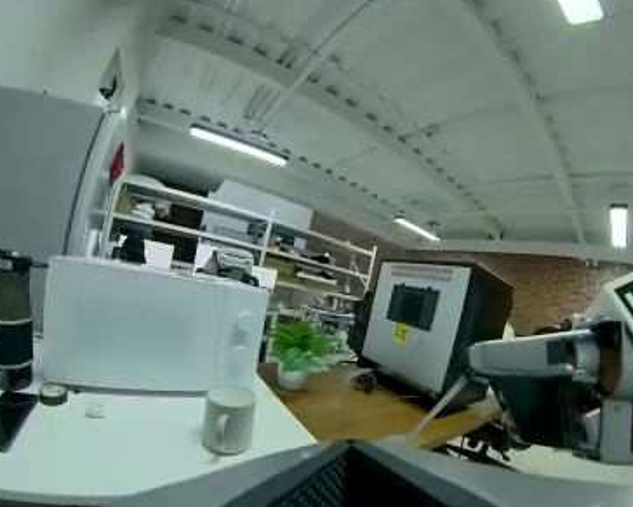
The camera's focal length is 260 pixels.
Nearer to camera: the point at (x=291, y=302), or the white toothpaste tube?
No white toothpaste tube in this image
i need the depth for the point at (x=510, y=226)
Measure in feet. Just the number.
13.0
Where in the image do you see the mug, and how far from the camera (in feet)?
(x=230, y=419), 1.1 ft
